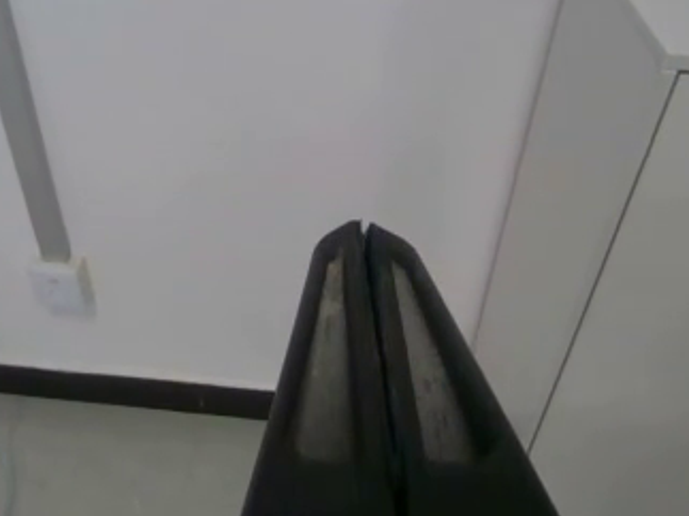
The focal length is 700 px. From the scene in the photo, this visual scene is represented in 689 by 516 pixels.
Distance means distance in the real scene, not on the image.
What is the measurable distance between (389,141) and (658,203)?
31.8 cm

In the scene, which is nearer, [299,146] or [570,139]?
[570,139]

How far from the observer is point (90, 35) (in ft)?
2.132

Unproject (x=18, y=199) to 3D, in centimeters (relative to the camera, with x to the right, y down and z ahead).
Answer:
(-36.8, -6.6, 77.0)

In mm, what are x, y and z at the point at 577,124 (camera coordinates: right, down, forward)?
(177, -101, 545)

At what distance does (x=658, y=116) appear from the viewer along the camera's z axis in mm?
406

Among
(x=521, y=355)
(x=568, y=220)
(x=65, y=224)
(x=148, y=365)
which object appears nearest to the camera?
(x=568, y=220)

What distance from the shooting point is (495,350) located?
29.97 inches

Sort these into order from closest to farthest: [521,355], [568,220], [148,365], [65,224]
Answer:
[568,220] → [521,355] → [65,224] → [148,365]

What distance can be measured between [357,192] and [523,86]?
0.197 metres

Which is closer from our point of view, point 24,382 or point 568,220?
point 568,220

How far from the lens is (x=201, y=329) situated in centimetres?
89.1

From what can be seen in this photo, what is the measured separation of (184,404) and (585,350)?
61.3 cm

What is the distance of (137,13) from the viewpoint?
63.6cm

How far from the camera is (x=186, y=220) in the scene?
78.1cm

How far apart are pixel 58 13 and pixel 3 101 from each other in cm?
10.9

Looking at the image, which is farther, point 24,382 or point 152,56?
point 24,382

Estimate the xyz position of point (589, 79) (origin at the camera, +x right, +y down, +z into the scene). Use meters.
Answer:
(0.179, -0.130, 0.524)

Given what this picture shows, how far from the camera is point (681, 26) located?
418 millimetres

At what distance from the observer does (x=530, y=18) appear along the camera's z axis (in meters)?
0.628

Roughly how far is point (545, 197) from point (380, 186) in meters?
0.187

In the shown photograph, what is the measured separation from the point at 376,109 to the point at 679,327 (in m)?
0.335

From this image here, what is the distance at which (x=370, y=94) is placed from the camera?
0.678 metres
